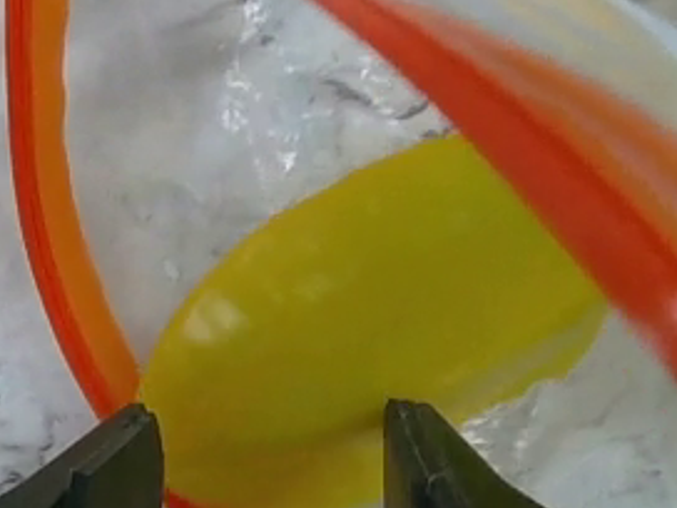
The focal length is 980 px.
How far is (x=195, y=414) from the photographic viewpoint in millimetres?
161

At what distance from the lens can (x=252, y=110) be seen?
0.669 ft

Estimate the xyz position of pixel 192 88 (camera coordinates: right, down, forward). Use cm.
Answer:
(-3.0, -3.4, 20.2)

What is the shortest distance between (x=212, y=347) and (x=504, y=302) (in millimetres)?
49

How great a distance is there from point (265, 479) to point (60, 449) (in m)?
0.048

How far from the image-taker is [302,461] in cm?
16.6

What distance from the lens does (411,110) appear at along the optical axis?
0.212m

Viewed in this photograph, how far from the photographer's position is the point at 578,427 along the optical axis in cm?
21.6

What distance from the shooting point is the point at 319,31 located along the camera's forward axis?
20.8 cm

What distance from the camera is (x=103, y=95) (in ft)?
0.648

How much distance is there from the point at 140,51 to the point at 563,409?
0.118 m

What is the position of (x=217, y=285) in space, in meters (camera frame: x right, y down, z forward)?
(-0.020, 0.005, 0.161)

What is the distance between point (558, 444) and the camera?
0.215 metres

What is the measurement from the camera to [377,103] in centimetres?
21.0

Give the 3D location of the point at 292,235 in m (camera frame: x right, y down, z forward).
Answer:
(-0.008, -0.003, 0.161)
